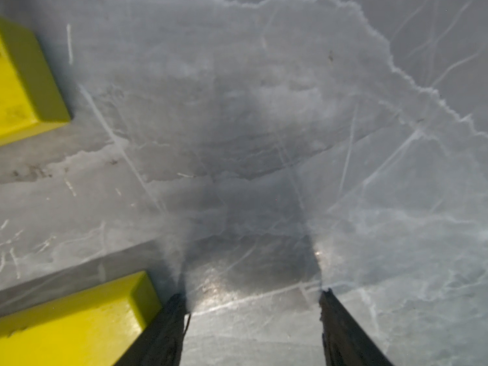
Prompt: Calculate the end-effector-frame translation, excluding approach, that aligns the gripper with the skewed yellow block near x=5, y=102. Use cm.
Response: left by 7.4 cm / up by 7.9 cm

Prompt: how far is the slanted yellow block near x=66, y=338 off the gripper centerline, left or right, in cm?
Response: left by 7.1 cm

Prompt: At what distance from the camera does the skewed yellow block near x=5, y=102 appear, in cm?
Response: 6.4 cm

